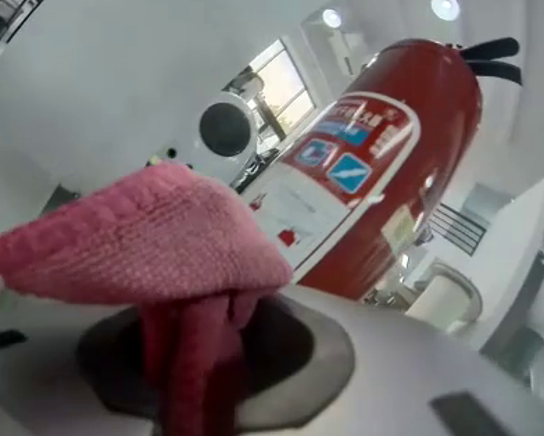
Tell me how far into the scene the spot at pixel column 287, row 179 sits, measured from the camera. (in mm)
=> approximately 136 millimeters
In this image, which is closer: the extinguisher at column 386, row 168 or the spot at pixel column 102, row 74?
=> the extinguisher at column 386, row 168
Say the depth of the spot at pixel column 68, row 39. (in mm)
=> approximately 116 millimeters
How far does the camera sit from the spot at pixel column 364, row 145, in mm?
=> approximately 120 millimeters
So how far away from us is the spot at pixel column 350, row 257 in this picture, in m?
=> approximately 0.132 meters
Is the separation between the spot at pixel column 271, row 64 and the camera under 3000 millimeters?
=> no
